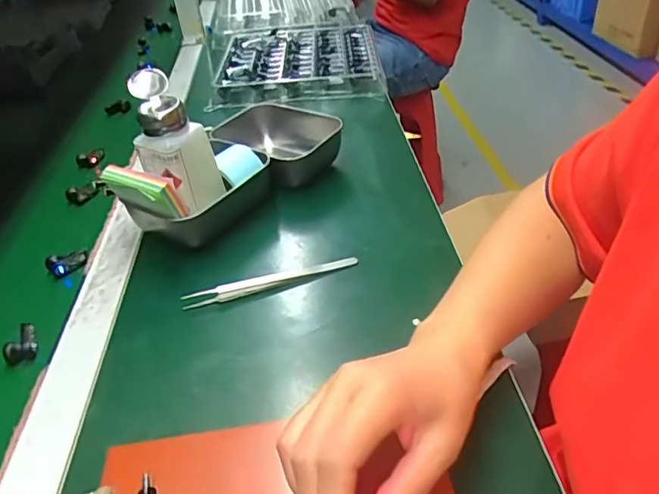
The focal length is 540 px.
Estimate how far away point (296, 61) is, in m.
0.89
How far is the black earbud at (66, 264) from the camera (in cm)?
51.4
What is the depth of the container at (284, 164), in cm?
57.7
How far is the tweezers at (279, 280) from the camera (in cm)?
47.1
